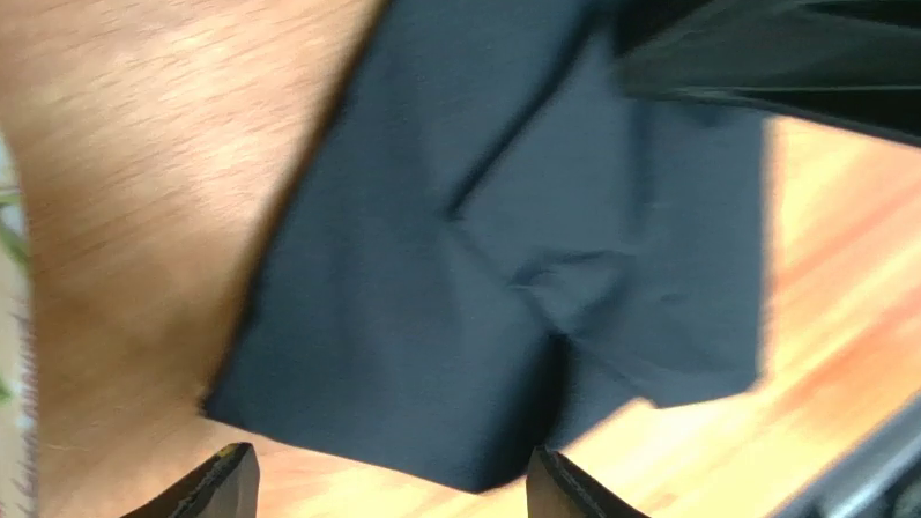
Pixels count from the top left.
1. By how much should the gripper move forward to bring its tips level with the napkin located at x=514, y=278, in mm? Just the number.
53
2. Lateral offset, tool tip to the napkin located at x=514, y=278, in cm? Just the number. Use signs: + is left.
-2.9
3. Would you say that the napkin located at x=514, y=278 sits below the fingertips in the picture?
no
